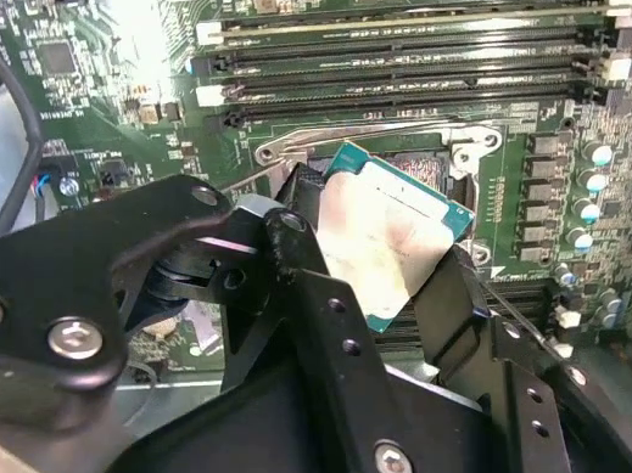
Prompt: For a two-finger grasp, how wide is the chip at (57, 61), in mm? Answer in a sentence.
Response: The real width of the chip at (57, 61) is roughly 13 mm.

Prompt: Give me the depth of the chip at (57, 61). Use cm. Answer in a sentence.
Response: From where the picture was taken, the chip at (57, 61) is about 18.3 cm away.

